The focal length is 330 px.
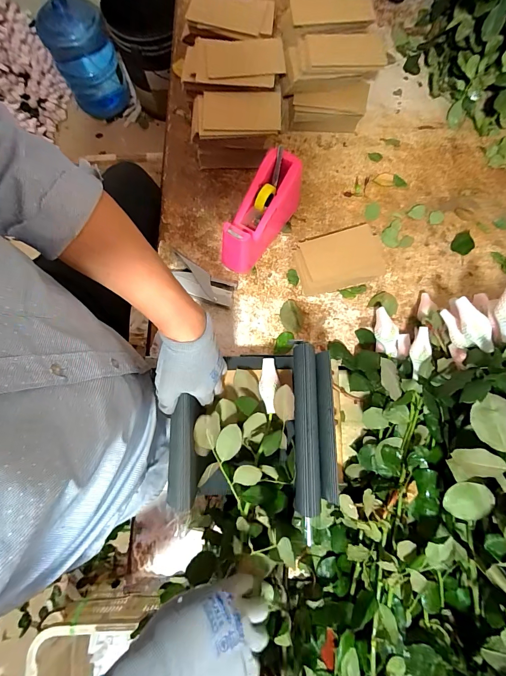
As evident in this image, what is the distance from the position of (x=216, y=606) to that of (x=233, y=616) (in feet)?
0.07

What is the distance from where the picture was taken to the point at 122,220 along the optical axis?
334 millimetres

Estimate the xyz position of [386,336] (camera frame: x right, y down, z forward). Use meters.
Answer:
(0.227, -0.002, 0.562)

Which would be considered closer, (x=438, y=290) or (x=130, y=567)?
(x=130, y=567)

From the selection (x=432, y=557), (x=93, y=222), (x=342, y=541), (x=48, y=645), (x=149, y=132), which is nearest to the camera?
(x=93, y=222)

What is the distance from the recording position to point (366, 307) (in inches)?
24.58

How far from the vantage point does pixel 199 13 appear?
0.63 metres

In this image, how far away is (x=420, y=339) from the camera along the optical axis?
1.743ft

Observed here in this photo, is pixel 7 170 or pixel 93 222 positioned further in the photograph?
pixel 93 222

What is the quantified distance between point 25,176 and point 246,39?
1.858ft

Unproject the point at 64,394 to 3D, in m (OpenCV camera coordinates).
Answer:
(-0.158, 0.048, 0.278)

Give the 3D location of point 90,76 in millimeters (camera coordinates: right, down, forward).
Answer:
(-719, -1155, 1460)

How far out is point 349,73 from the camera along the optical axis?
610 millimetres

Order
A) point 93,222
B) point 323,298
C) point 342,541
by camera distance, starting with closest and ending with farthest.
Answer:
point 93,222 < point 342,541 < point 323,298

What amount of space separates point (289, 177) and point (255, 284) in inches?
7.70

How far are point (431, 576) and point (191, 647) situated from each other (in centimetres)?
34.5

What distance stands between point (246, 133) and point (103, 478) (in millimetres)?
585

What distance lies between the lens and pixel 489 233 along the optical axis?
0.65 meters

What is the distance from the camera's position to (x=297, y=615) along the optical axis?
0.50m

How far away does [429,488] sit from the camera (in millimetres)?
484

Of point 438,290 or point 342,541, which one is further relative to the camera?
point 438,290

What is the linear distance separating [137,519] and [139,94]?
5.666 feet

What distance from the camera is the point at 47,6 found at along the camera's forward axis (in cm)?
123.6
